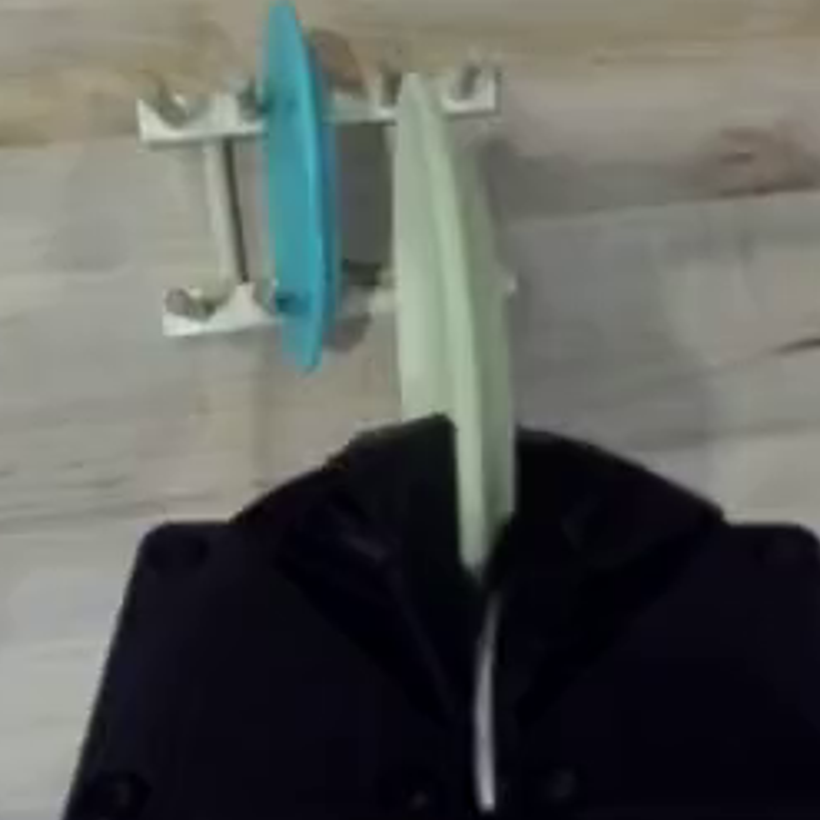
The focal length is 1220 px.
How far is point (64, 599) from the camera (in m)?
0.438
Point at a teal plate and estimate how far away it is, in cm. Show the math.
Pixel: (297, 91)
Edge pixels: (290, 4), (311, 368)
Size in pixels = √((311 − 290)² + (368 − 4)²) = 365 px
Physical size ≈ 10.7 cm
Depth = focal length × physical size / size in pixels = 1220 × 10.7 / 365 = 35.8 cm
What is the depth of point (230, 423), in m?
0.443
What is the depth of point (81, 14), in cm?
43.5
